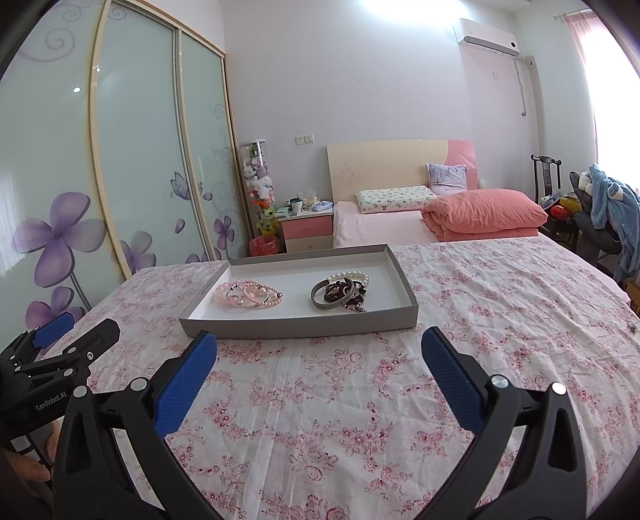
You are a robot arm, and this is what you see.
Query: Is pixel (236,99) less than 5 meters from the camera?
Result: Yes
Query: Roughly how far is pixel (308,146) from pixel (319,88) in the actual scene?
Result: Straight line: 0.60 meters.
Query: How far away from the viewer does pixel (183,173) sit?
Result: Looks like 1.40 meters.
Query: Compare the depth of pixel (308,146) and pixel (149,327). Which is farther?
Result: Pixel (308,146), it's more distant.
Query: Pixel (319,88) is how far from the camera?
Result: Estimated at 1.93 meters.
